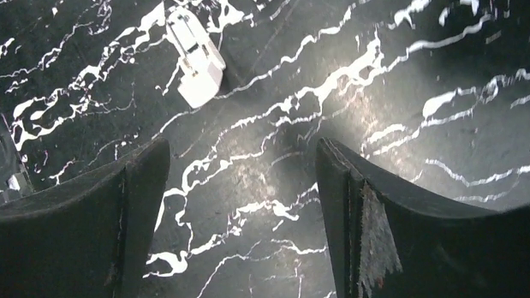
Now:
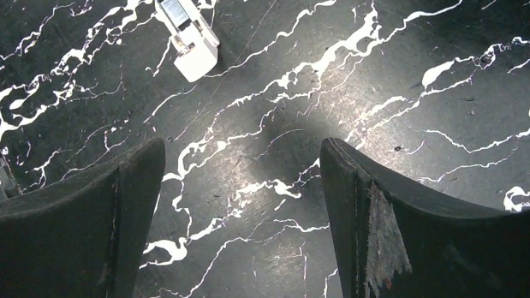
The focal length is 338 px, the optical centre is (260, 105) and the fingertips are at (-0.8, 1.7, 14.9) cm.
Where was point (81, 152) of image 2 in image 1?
[93, 164]
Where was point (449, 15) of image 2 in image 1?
[452, 47]
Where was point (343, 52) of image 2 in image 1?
[345, 80]
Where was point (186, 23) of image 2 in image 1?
[193, 47]
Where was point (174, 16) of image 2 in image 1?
[183, 39]
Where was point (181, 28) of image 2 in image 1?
[189, 51]
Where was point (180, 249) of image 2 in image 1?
[181, 262]
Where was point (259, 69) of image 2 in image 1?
[262, 93]
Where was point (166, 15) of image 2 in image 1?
[176, 38]
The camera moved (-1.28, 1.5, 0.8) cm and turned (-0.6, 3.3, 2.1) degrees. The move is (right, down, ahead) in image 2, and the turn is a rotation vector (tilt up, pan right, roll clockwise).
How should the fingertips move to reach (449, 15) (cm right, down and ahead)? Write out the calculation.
In image 1: (452, 47)
Lens distortion: small
Without the rotation = (452, 47) rotated by (0.6, -3.3, -2.1) degrees = (425, 39)
Disparity in x = 425 - 449 = -24 px
Pixels from centre = 425 - 260 = 165 px
Depth = (focal length · move right - pixels from centre · move ahead) / disparity = (338 · (-1.28) - 165 · 0.8) / (-24) = (-432.64 - 132) / (-24) = -564.64 / (-24) = 23.5 cm
Right of the camera = (x - centre x) · depth / focal length = (449 - 260) · 23.5 / 338 = 13.1 cm
Down from the camera = (y - centre y) · depth / focal length = (15 - 105) · 23.5 / 338 = -6.3 cm
From the fingertips = (right, down, depth) - fingertips = (13.1, -6.3, 23.5) - (-0.8, 1.7, 14.9) = (13.9, -8.0, 8.6) cm
Between the fingers? no
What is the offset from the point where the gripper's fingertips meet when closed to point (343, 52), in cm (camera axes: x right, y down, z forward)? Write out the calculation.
In image 1: (345, 80)
Lens distortion: small
Without the rotation = (345, 80) rotated by (0.6, -3.3, -2.1) degrees = (324, 74)
Disparity in y = 74 - 52 = 22 px
Pixels from centre = 74 - 105 = -31 px
Depth = (focal length · move down - pixels from centre · move ahead) / disparity = (338 · 1.5 - (-31) · 0.8) / 22 = (507 - (-24.8)) / 22 = 531.8 / 22 = 24.2 cm
Right of the camera = (x - centre x) · depth / focal length = (343 - 260) · 24.2 / 338 = 5.9 cm
Down from the camera = (y - centre y) · depth / focal length = (52 - 105) · 24.2 / 338 = -3.8 cm
From the fingertips = (right, down, depth) - fingertips = (5.9, -3.8, 24.2) - (-0.8, 1.7, 14.9) = (6.7, -5.5, 9.3) cm
Between the fingers? no
